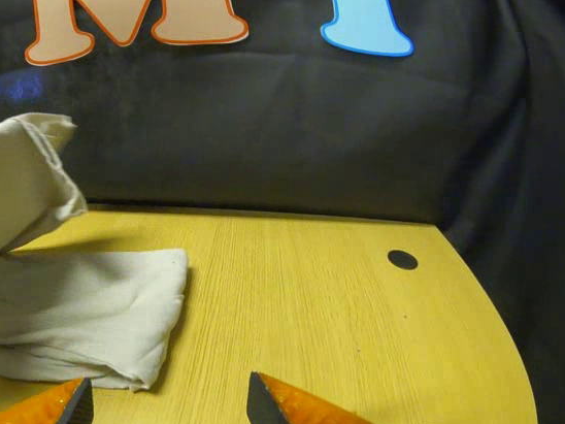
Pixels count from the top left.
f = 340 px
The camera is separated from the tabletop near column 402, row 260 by 0.536 metres.
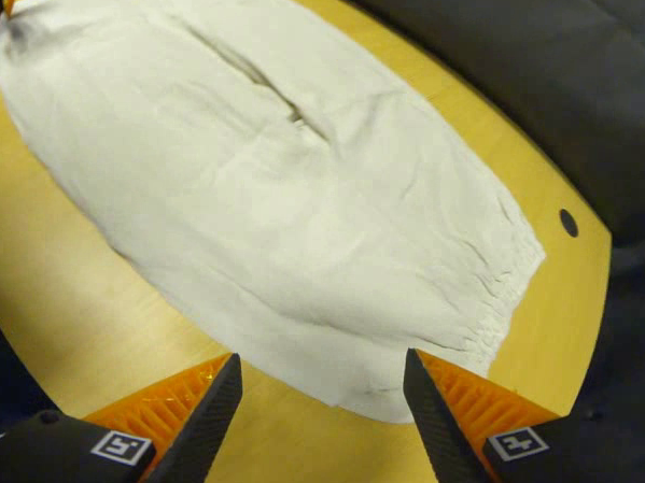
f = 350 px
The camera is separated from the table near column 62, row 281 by 0.190 metres.
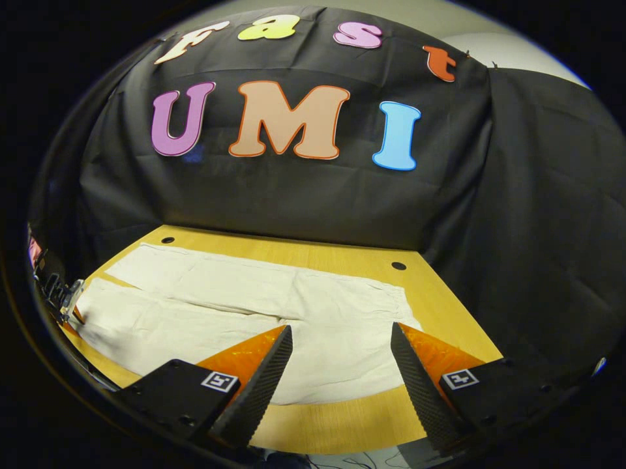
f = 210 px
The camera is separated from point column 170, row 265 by 0.507 metres.
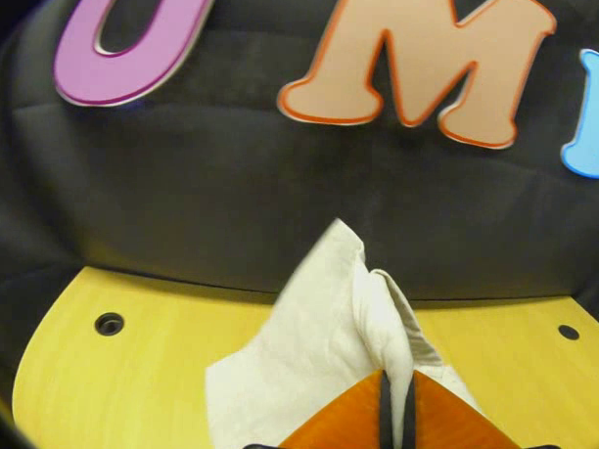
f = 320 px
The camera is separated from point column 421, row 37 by 0.267 metres.
